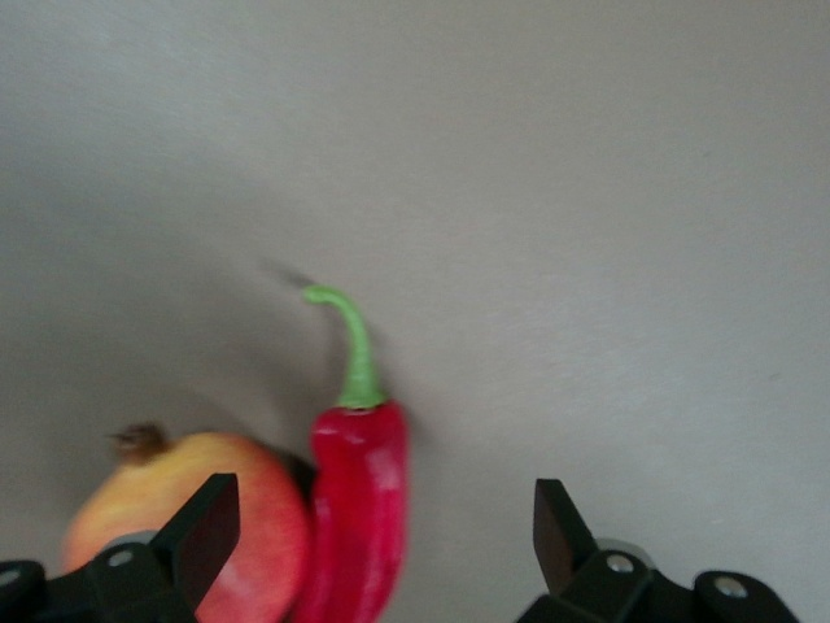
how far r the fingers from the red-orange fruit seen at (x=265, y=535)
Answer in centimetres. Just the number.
3.9
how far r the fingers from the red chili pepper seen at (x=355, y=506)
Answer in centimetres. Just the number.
1.6
